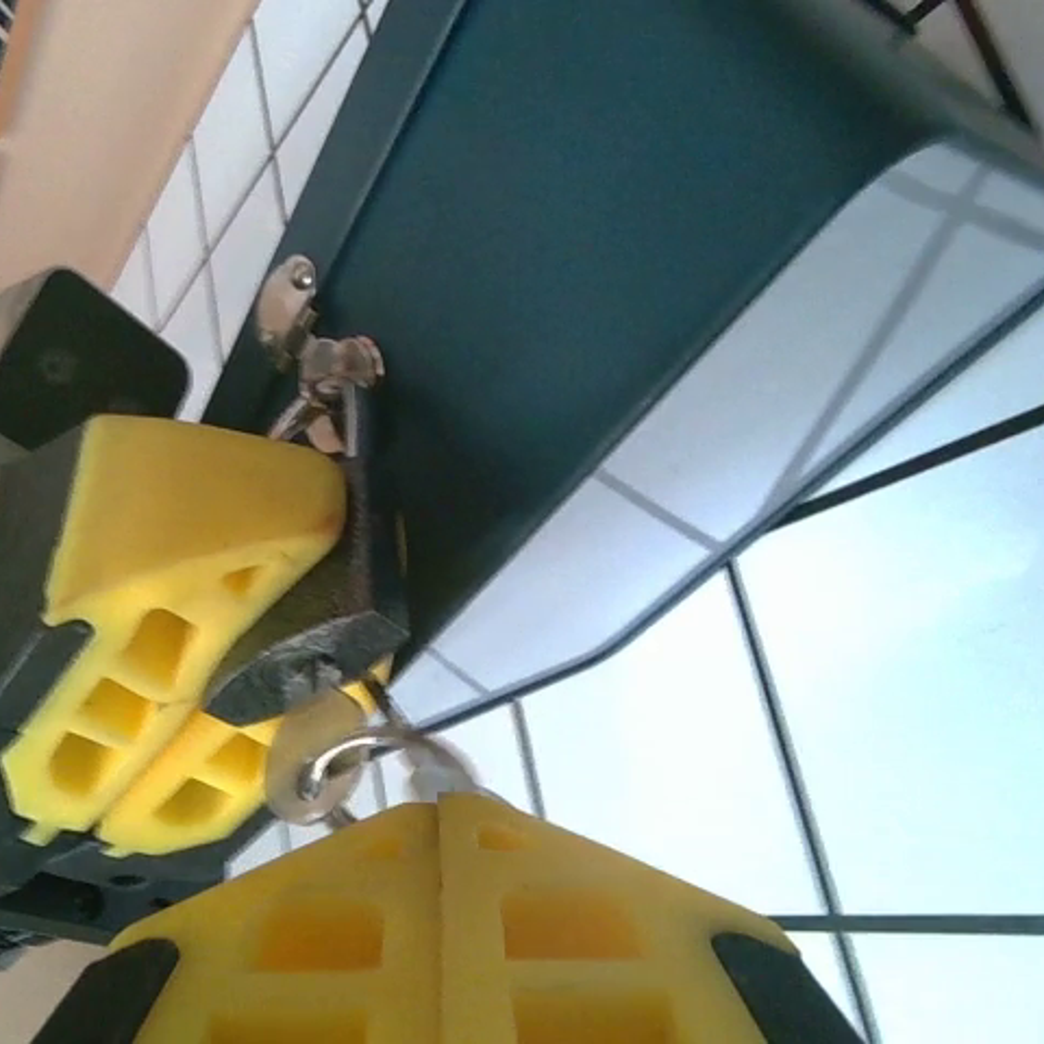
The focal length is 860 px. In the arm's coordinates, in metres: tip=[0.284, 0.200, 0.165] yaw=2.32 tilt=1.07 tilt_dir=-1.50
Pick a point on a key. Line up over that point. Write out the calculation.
Key: at (344, 766)
Where the gripper would land: (1033, 736)
Error right in the image ~ -0.014 m
Error up in the image ~ 0.007 m, after correcting for the viewing angle (in raw pixels, the point is below the landing spot)
Image right, in the arm's axes = (cos(yaw), sin(yaw)) = (cos(2.32), sin(2.32)) = (-0.681, 0.732)
Image up, in the arm's axes = (-sin(yaw), cos(yaw)) = (-0.732, -0.681)
Move = error right * image right + error up * image up = -0.014 * (-0.681, 0.732) + 0.007 * (-0.732, -0.681) = (0.004, -0.015) m
New position = tip + move = (0.284, 0.200) + (0.004, -0.015) = (0.288, 0.185) m
Distance to move = sqrt(0.004**2 + (-0.015)**2) = 0.016 m
Lined up before the move (within 0.02 m)? 0.016 < 0.02, so yes
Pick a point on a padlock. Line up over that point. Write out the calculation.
Padlock: at (305, 660)
Where the gripper would land: (1033, 736)
Error right in the image ~ -0.021 m
Error up in the image ~ 0.020 m
Image right, in the arm's axes = (cos(yaw), sin(yaw)) = (cos(2.32), sin(2.32)) = (-0.681, 0.732)
Image up, in the arm's axes = (-sin(yaw), cos(yaw)) = (-0.732, -0.681)
Move = error right * image right + error up * image up = -0.021 * (-0.681, 0.732) + 0.020 * (-0.732, -0.681) = (0.000, -0.029) m
New position = tip + move = (0.284, 0.200) + (0.000, -0.029) = (0.284, 0.171) m
Distance to move = sqrt(0.000**2 + (-0.029)**2) = 0.029 m
Lined up before the move (within 0.02 m)? 0.029 >= 0.02, so no
